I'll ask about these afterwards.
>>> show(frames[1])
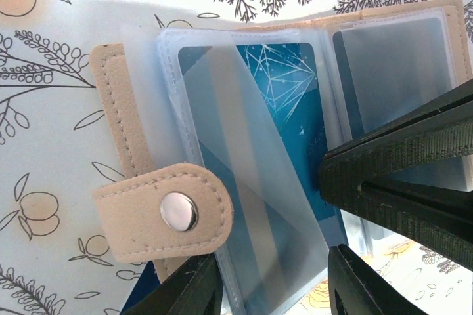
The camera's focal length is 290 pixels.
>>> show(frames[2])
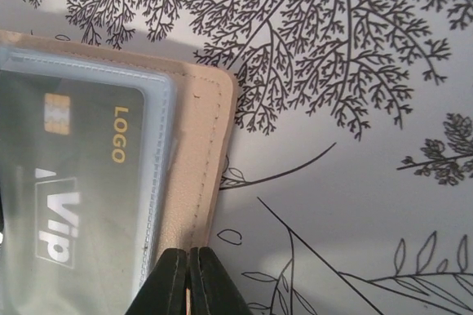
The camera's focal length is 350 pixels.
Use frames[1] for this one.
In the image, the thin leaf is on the left.
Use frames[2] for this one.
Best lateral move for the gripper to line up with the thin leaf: right.
